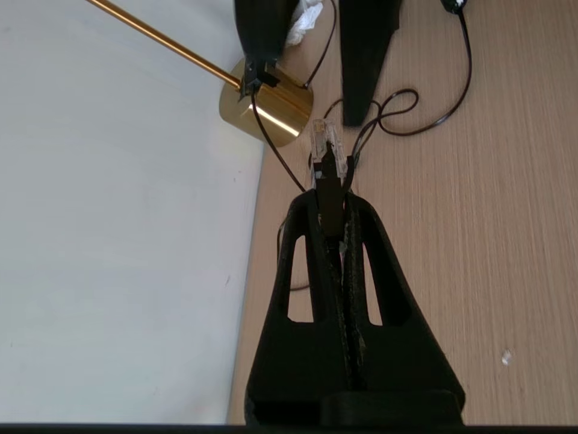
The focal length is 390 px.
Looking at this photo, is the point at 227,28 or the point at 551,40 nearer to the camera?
the point at 551,40

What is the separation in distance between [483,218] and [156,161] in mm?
434

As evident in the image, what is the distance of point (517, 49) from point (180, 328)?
1.728 feet

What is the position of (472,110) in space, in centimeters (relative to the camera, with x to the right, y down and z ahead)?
(20.4, -11.8, 43.1)

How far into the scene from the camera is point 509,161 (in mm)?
383

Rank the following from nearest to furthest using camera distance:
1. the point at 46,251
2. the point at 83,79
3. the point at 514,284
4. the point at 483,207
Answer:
the point at 514,284, the point at 483,207, the point at 46,251, the point at 83,79

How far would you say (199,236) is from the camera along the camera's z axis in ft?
1.929

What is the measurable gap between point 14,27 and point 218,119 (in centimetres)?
28.9

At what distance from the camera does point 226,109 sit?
0.638 metres

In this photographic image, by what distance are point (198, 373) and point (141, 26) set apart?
1.445 ft

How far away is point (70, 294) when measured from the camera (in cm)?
45.9

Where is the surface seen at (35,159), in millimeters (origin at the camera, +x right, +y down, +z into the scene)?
(-301, -68, 471)

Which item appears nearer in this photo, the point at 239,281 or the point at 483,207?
the point at 483,207

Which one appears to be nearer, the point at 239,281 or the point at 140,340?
the point at 140,340

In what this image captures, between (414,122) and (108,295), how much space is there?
0.434 metres

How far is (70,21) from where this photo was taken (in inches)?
21.21

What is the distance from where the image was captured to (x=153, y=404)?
1.601 ft

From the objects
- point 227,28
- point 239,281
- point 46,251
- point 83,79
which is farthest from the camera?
point 227,28

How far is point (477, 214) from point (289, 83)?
1.209 ft

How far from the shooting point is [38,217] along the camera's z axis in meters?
0.458

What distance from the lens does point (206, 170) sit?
2.049 ft

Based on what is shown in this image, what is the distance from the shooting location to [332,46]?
673 mm

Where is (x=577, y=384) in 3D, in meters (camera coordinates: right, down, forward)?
(0.217, 0.125, 0.286)
